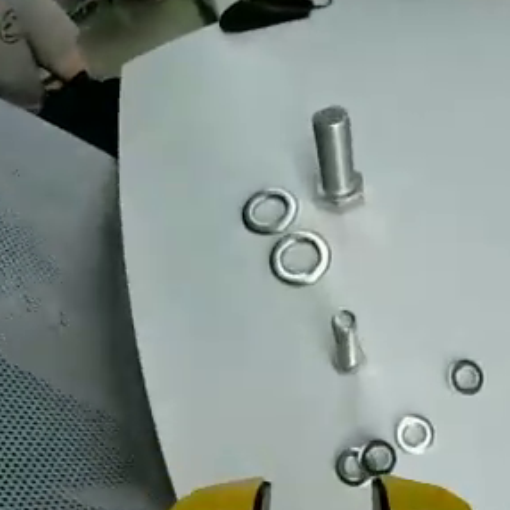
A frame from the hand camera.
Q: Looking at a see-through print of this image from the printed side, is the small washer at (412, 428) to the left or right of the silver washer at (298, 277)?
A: right
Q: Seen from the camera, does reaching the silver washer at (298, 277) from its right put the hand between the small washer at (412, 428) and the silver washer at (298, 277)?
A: yes
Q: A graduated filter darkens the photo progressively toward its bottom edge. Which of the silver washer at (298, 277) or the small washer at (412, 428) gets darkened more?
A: the small washer
